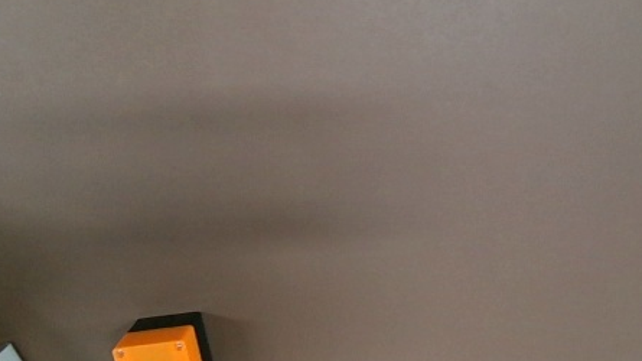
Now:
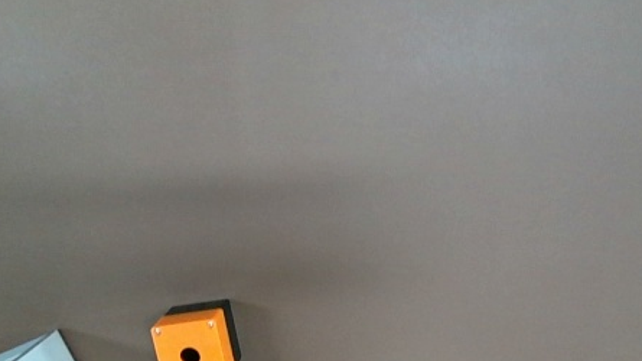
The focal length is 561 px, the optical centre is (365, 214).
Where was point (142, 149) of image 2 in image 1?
[97, 147]
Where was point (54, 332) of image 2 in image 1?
[6, 346]
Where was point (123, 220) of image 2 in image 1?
[79, 226]
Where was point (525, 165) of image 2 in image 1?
[529, 170]
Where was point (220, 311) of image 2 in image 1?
[189, 328]
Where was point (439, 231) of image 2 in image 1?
[432, 241]
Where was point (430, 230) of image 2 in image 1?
[422, 239]
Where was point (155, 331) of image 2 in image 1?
[117, 352]
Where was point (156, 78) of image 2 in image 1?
[111, 67]
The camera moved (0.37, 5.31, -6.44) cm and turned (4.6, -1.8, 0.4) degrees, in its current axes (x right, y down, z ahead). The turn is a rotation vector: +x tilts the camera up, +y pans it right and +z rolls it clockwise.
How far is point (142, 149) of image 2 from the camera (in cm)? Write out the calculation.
Same point in image 1: (97, 147)
Lens distortion: small
Without the rotation = (97, 147) rotated by (-4.6, 1.8, -0.4) degrees = (120, 195)
Parallax in y = 195 − 149 = 46 px
Pixels from centre = 195 − 214 = -19 px
Depth = (focal length × move down − pixels from centre × move ahead) / parallax = (561 × 5.31 − (-19) × (-6.44)) / 46 = (2978.91 − 122.36) / 46 = 2856.55 / 46 = 62.1 cm
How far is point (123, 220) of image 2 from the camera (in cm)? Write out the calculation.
Same point in image 1: (79, 226)
Lens distortion: small
Without the rotation = (79, 226) rotated by (-4.6, 1.8, -0.4) degrees = (100, 273)
Parallax in y = 273 − 220 = 53 px
Pixels from centre = 273 − 214 = 59 px
Depth = (focal length × move down − pixels from centre × move ahead) / parallax = (561 × 5.31 − 59 × (-6.44)) / 53 = (2978.91 − (-379.96)) / 53 = 3358.87 / 53 = 63.4 cm
